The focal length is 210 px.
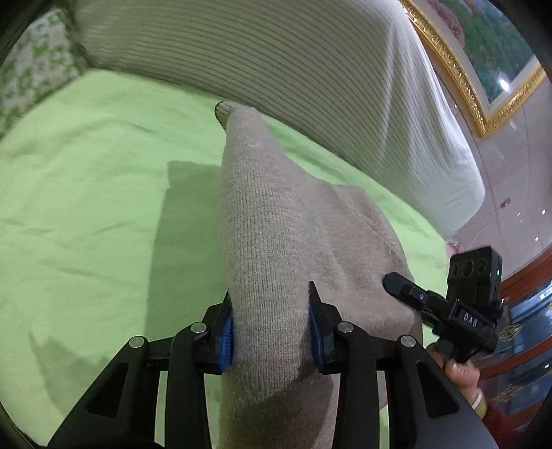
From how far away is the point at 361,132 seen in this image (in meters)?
0.34

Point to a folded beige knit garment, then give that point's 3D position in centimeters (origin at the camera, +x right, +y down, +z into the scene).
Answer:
(276, 235), at (0.2, 0.2, 10.7)

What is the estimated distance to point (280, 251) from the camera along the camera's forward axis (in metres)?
0.10

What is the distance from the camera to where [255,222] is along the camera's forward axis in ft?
0.35

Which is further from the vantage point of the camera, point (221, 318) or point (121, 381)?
point (221, 318)

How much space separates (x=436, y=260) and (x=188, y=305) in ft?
2.39

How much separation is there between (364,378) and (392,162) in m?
0.47

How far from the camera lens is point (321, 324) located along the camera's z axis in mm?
82

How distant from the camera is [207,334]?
74 millimetres

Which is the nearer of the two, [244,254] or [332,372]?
[332,372]

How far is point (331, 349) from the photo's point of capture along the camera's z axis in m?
0.07

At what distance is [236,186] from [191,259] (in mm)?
131

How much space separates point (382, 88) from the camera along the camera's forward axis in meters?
0.26

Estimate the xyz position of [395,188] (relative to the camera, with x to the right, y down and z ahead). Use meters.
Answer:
(0.317, -0.109, 0.469)

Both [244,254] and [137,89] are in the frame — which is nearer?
[244,254]

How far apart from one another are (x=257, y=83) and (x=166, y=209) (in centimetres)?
24.3

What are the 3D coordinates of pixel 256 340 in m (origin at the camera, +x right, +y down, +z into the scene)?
(-0.007, 0.046, 0.081)

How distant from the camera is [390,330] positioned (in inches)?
5.15
